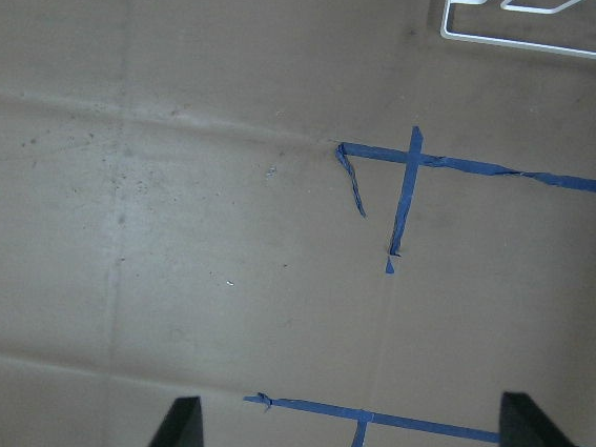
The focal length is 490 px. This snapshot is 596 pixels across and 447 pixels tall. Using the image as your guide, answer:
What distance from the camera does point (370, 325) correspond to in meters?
0.437

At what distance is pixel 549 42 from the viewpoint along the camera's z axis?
383 millimetres

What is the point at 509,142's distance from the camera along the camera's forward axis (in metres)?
0.400

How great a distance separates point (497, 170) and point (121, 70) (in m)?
0.329

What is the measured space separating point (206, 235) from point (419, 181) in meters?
0.192

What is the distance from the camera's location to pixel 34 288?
0.459m

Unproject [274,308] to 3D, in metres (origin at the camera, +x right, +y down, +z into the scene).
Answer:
(-0.021, 0.077, 0.443)

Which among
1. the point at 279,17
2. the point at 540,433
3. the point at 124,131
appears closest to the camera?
the point at 540,433

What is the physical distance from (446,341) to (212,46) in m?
0.326

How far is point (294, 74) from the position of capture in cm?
40.6

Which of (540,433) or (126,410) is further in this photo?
(126,410)

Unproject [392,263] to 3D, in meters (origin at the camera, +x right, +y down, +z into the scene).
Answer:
(0.083, 0.035, 0.426)

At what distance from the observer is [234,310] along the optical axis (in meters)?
0.446

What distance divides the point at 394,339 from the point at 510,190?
16.5cm

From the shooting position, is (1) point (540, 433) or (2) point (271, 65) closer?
(1) point (540, 433)

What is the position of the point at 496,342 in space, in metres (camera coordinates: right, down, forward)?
(0.179, 0.107, 0.430)

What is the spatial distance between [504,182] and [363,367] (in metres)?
0.206

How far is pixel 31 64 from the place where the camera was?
1.388 feet

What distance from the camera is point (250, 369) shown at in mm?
455

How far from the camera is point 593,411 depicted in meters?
0.433

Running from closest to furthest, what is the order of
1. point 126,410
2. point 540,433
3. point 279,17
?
point 540,433 < point 279,17 < point 126,410

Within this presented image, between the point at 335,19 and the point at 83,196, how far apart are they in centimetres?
26.6

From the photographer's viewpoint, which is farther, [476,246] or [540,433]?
[476,246]
